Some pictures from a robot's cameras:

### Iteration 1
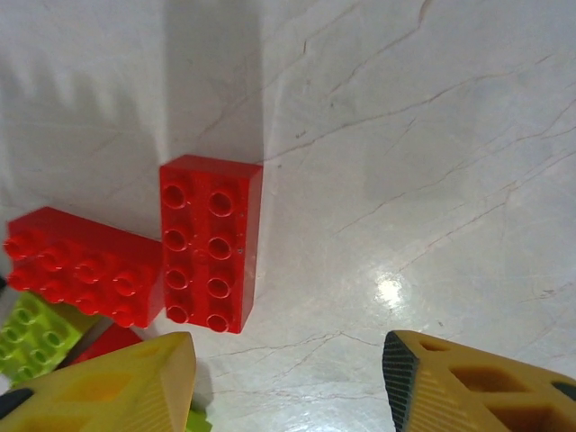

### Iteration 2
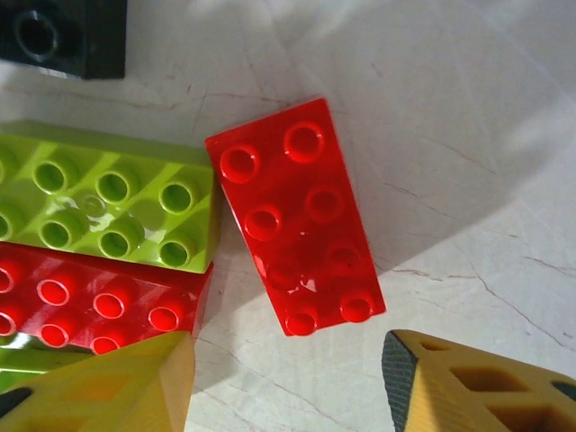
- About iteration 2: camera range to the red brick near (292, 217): 91 millimeters
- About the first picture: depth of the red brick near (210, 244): 121 millimeters
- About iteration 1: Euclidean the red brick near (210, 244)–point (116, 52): 76 millimeters
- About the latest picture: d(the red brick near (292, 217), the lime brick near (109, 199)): 46 millimeters
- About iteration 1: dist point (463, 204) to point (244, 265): 79 millimeters
